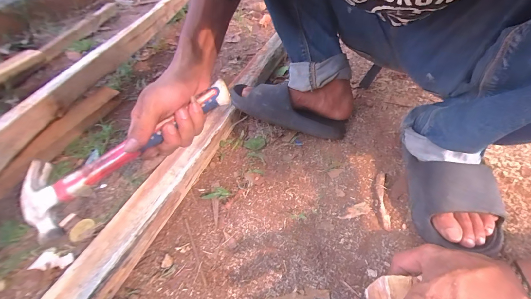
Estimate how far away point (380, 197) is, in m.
0.397
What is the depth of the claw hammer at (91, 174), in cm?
29.9
